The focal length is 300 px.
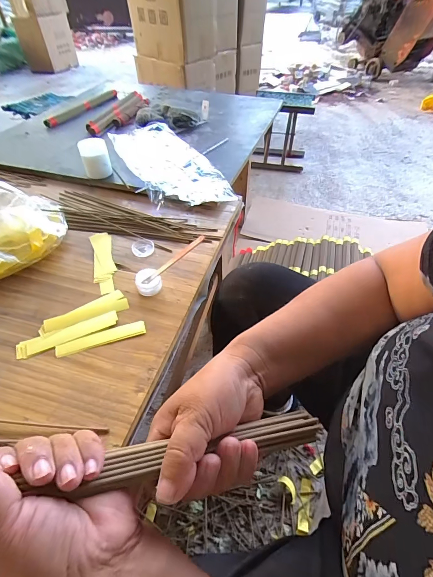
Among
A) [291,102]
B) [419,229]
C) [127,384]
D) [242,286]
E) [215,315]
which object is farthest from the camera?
[291,102]

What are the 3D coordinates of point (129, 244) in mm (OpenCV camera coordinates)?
(-151, -76, 530)

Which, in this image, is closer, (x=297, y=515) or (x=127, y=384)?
(x=127, y=384)

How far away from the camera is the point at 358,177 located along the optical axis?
59.57 inches

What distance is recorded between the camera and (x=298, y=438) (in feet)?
0.761

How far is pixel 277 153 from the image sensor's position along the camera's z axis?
1705mm

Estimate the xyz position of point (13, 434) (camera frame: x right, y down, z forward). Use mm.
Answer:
(-211, 152, 314)

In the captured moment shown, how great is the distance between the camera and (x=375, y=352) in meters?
0.252

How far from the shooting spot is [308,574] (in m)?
0.271

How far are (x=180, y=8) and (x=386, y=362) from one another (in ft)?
6.364

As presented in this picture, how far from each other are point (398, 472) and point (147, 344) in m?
0.295

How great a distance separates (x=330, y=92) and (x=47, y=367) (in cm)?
275.1

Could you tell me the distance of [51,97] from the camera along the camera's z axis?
1.655m

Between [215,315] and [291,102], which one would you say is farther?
[291,102]

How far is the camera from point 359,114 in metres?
2.073

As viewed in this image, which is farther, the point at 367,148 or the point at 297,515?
the point at 367,148

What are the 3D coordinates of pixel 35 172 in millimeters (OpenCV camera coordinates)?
(-409, -262, 690)

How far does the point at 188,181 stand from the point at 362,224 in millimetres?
897

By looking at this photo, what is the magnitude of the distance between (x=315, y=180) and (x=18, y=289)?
1421 millimetres

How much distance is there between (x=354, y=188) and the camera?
1.463 metres

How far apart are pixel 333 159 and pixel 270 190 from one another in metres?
0.501

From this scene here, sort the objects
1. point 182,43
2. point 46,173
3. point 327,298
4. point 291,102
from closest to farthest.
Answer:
1. point 327,298
2. point 46,173
3. point 291,102
4. point 182,43

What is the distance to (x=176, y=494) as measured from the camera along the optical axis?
0.183 m
